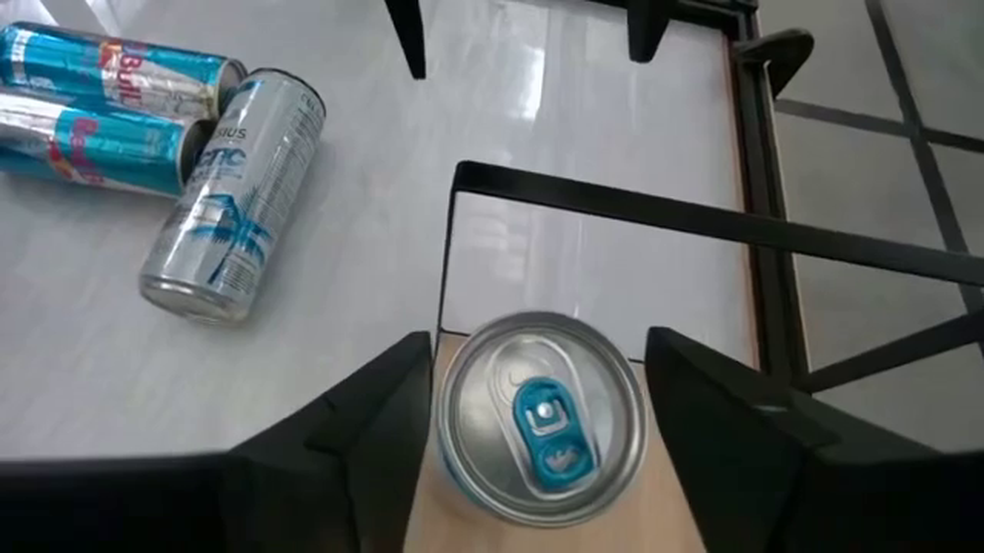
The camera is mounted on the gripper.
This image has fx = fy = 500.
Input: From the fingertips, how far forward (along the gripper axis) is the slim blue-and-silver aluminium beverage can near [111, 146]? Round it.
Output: 0.20 metres
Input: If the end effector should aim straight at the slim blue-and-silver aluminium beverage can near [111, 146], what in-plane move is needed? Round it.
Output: Left: 0.23 metres and up: 0.03 metres
